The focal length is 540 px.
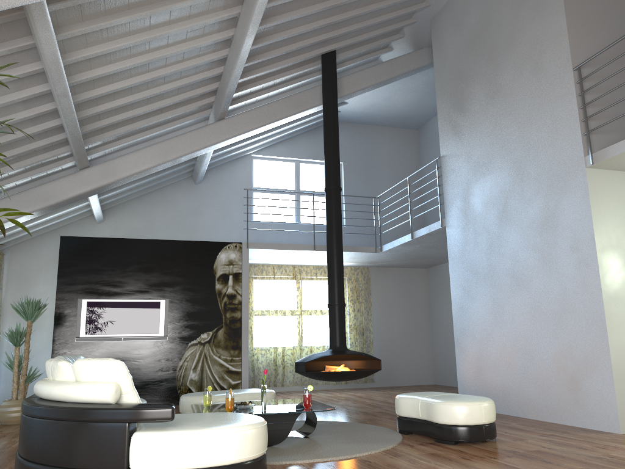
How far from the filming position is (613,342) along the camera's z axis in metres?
5.02

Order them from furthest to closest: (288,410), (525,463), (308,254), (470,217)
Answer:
(308,254)
(470,217)
(288,410)
(525,463)

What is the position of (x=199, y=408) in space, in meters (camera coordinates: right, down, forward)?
(-1.01, 1.56, 4.85)

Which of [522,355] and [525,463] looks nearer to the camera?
[525,463]

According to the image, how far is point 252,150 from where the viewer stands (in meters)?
11.3

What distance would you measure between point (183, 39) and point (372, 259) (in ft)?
20.1

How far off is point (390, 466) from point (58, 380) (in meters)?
2.32

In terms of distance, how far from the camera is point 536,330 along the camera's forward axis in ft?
19.4

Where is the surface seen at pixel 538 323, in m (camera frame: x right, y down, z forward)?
(2.46, 0.97, 5.89)

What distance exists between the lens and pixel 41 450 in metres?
3.27

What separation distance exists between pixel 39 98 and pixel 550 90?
17.6 ft

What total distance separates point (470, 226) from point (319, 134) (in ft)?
18.2

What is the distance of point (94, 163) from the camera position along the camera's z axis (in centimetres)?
778

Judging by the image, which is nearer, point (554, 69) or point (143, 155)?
point (554, 69)

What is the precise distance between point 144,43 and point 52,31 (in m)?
1.38

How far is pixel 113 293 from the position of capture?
844 cm

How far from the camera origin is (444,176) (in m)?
7.89

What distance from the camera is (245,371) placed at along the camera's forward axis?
8791 mm

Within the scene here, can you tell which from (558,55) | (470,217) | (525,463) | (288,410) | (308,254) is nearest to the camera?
(525,463)

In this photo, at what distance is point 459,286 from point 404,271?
177 inches

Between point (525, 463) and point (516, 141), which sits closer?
point (525, 463)

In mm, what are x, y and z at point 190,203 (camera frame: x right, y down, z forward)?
(-2436, -613, 10773)

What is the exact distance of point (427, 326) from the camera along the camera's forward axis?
11791 mm
